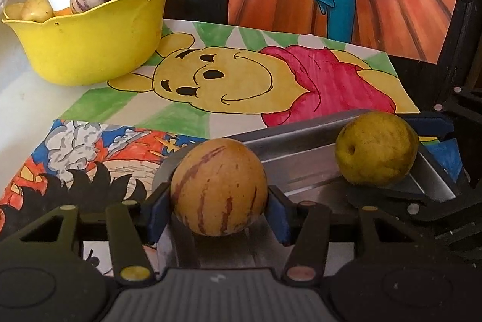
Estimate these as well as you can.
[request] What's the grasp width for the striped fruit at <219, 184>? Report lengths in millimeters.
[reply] 46 mm, roughly.
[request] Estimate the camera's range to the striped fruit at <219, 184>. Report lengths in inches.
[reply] About 4.8 in from the camera.
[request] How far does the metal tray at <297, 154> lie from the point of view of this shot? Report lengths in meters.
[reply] Maybe 0.206 m.
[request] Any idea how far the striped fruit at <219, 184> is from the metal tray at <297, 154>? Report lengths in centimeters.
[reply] Looks like 10.3 cm.
